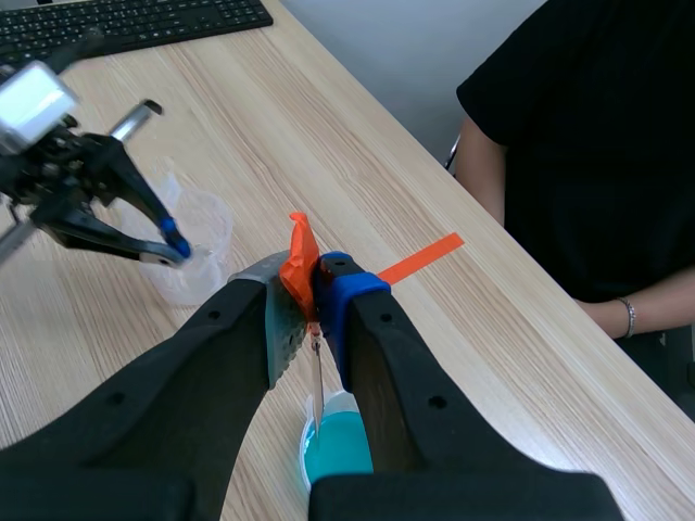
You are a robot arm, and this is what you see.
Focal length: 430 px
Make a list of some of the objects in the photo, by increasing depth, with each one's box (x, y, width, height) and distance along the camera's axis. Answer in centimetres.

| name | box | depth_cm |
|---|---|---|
| cup of teal liquid | [299, 391, 73, 100] | 36.4 |
| clear plastic cup | [299, 391, 72, 100] | 36.7 |
| clear plastic cup | [117, 175, 115, 131] | 42.1 |
| orange strip | [378, 233, 86, 52] | 52.0 |

